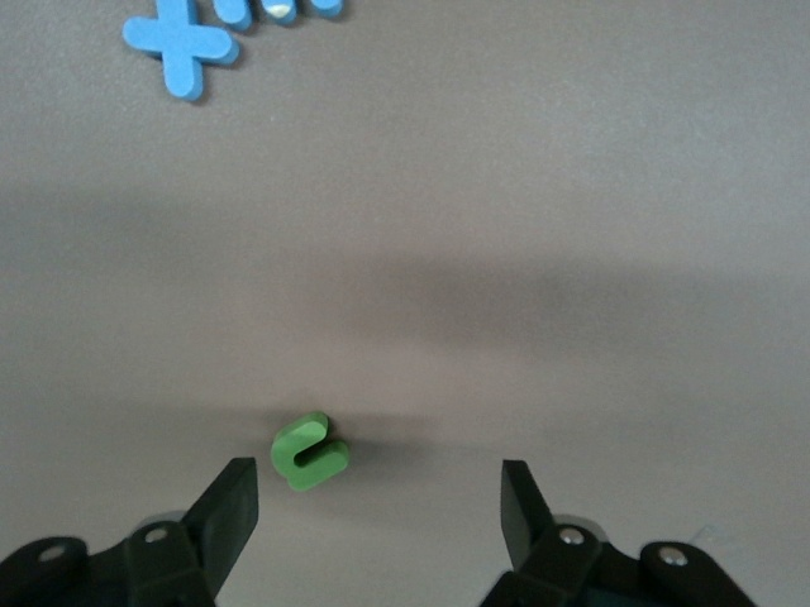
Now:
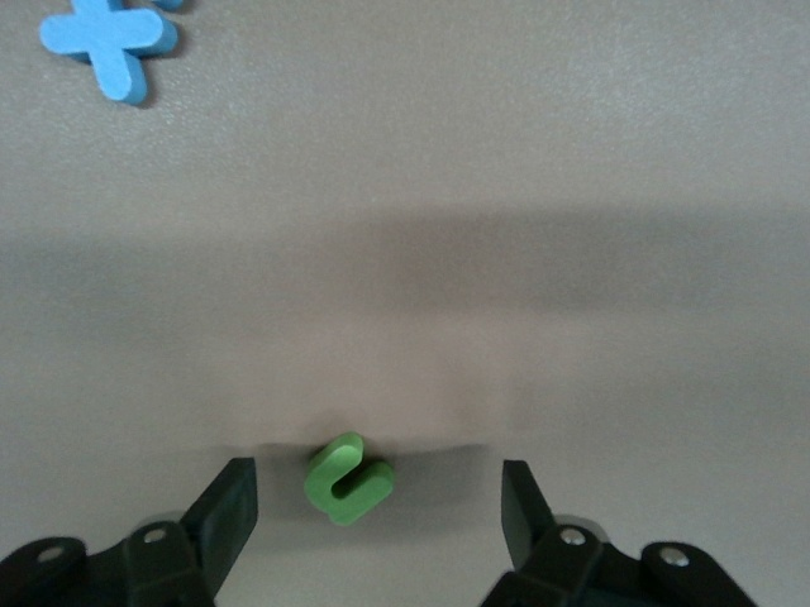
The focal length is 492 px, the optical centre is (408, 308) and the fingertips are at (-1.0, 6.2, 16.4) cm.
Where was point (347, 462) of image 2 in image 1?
[313, 436]
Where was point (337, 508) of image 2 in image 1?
[296, 475]
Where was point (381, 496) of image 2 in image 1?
[337, 469]
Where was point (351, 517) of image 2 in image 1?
[307, 484]
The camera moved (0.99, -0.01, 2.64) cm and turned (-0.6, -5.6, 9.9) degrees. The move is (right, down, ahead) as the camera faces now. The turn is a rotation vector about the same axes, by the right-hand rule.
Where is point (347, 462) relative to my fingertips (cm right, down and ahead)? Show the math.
Match in image 1: (313, 436)
Lens distortion: small
Without the rotation = (313, 436) rotated by (0.6, 5.6, -9.9) degrees = (385, 439)
Disparity in x = 385 - 347 = 38 px
Pixels from centre = 385 - 408 = -23 px
Depth = (focal length * move right - pixels from centre * move ahead) / disparity = (492 * 0.99 - (-23) * 2.64) / 38 = (487.08 - (-60.72)) / 38 = 547.8 / 38 = 14.4 cm
Right of the camera = (x - centre x) * depth / focal length = (347 - 408) * 14.4 / 492 = -1.8 cm
Down from the camera = (y - centre y) * depth / focal length = (462 - 308) * 14.4 / 492 = 4.5 cm
Offset = (right, down, depth) - fingertips = (-1.8, 4.5, 14.4) - (-1.0, 6.2, 16.4) = (-0.8, -1.7, -2.0) cm
Between the fingers? no
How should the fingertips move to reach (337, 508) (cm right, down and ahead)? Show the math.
Match in image 1: (296, 475)
Lens distortion: small
Without the rotation = (296, 475) rotated by (0.6, 5.6, -9.9) degrees = (375, 479)
Disparity in x = 375 - 337 = 38 px
Pixels from centre = 375 - 408 = -33 px
Depth = (focal length * move right - pixels from centre * move ahead) / disparity = (492 * 0.99 - (-33) * 2.64) / 38 = (487.08 - (-87.12)) / 38 = 574.2 / 38 = 15.1 cm
Right of the camera = (x - centre x) * depth / focal length = (337 - 408) * 15.1 / 492 = -2.2 cm
Down from the camera = (y - centre y) * depth / focal length = (508 - 308) * 15.1 / 492 = 6.1 cm
Offset = (right, down, depth) - fingertips = (-2.2, 6.1, 15.1) - (-1.0, 6.2, 16.4) = (-1.2, -0.1, -1.3) cm
Between the fingers? yes
